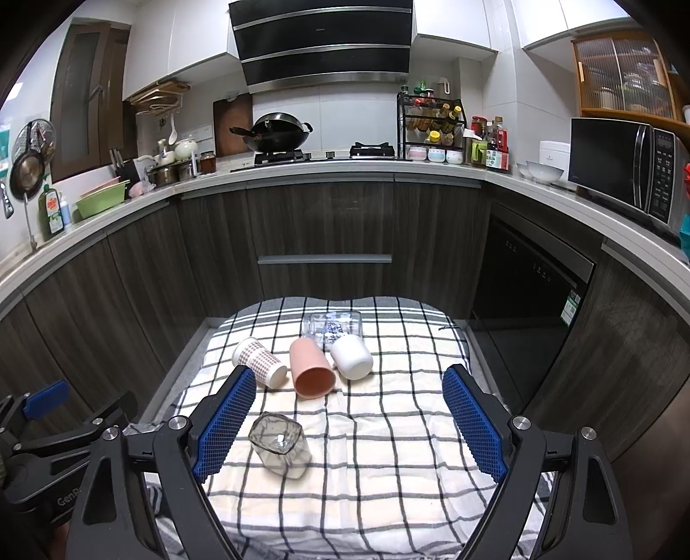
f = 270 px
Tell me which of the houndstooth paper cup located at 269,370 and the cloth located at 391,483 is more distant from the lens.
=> houndstooth paper cup
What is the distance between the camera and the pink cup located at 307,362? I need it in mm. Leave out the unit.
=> 427
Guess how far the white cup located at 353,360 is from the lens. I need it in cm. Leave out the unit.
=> 45.1
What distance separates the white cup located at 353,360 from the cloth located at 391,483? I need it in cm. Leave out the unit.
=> 21.8
